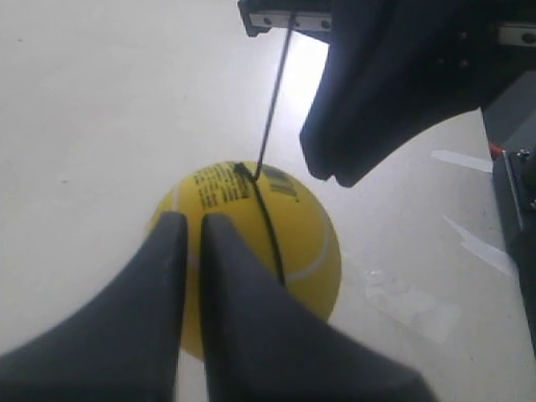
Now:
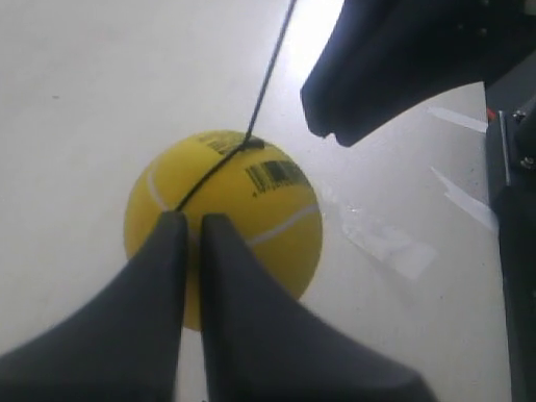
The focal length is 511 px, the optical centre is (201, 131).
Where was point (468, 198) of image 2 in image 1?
[485, 245]
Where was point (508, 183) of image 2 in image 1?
[521, 228]
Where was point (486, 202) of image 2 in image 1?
[503, 248]
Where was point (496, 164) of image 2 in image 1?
[507, 206]
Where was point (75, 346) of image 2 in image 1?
on the gripper
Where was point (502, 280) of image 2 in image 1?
[529, 332]
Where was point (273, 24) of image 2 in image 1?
[269, 80]
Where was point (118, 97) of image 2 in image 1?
[126, 175]
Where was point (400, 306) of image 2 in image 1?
[432, 373]
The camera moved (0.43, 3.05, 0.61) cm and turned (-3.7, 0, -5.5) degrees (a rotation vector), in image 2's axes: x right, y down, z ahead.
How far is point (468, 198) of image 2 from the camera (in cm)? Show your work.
In image 1: (485, 245)
Lens distortion: small
Without the rotation = (485, 245) rotated by (3.7, 0, 5.5) degrees = (471, 237)
Parallax in y = 237 − 198 = 39 px
Pixels from centre = 237 − 131 = 106 px
Depth = (focal length × move down − pixels from centre × move ahead) / parallax = (511 × 3.05 − 106 × 0.61) / 39 = (1558.55 − 64.66) / 39 = 1493.89 / 39 = 38.3 cm
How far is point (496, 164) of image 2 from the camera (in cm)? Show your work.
In image 1: (507, 206)
Lens distortion: small
Without the rotation = (507, 206) rotated by (3.7, 0, 5.5) degrees = (497, 201)
Parallax in y = 201 − 164 = 37 px
Pixels from centre = 201 − 131 = 70 px
Depth = (focal length × move down − pixels from centre × move ahead) / parallax = (511 × 3.05 − 70 × 0.61) / 37 = (1558.55 − 42.7) / 37 = 1515.85 / 37 = 41.0 cm
